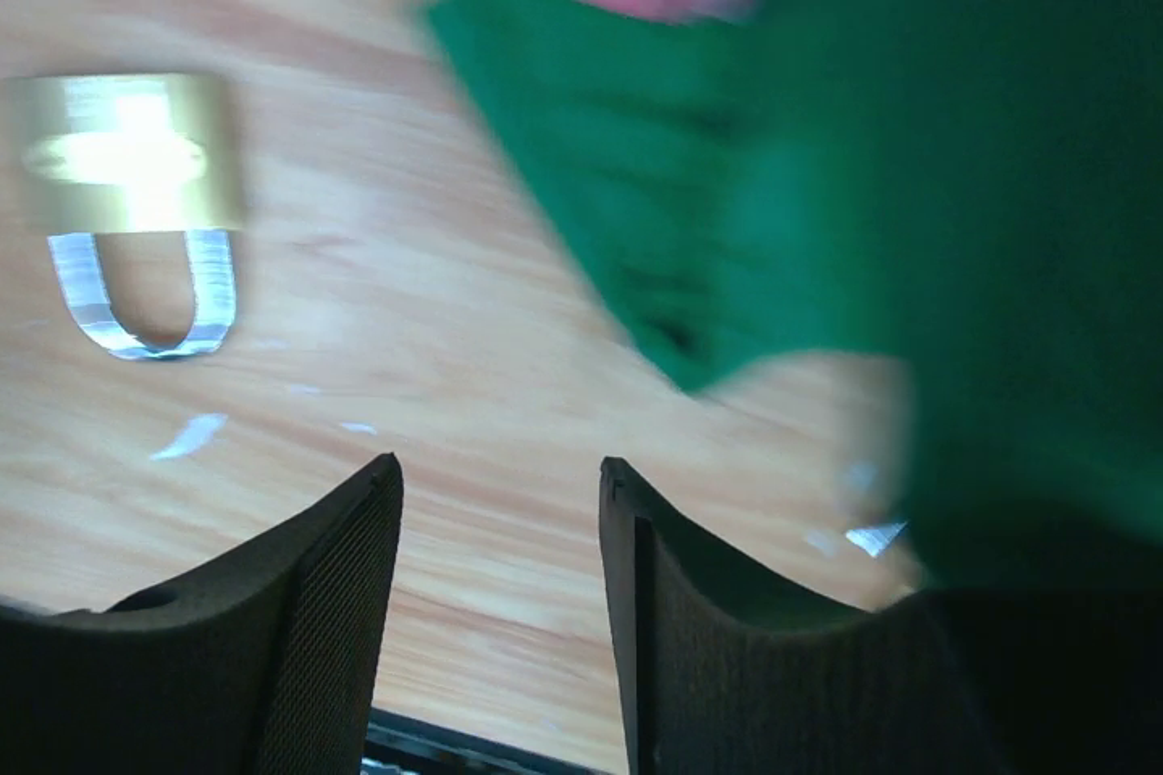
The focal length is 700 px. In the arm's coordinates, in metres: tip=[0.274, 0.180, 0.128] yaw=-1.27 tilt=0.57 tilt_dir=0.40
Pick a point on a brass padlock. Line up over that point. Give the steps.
Brass padlock: pixel (125, 136)
Spot straight below the gripper: (534, 347)
Error right in the picture ≈ -0.137 m
Error up in the picture ≈ 0.074 m
Picture right, in the arm's axes = (cos(yaw), sin(yaw)) = (cos(-1.27), sin(-1.27)) = (0.296, -0.955)
Picture up, in the arm's axes = (-sin(yaw), cos(yaw)) = (0.955, 0.296)
Move = error right × picture right + error up × picture up = -0.137 × (0.296, -0.955) + 0.074 × (0.955, 0.296) = (0.030, 0.153) m
Target = tip + move = (0.274, 0.180) + (0.030, 0.153) = (0.304, 0.333) m
Length of the move = √(0.030² + 0.153²) = 0.156 m
Lined up before the move (within 0.02 m)? 0.156 ≥ 0.02, so no
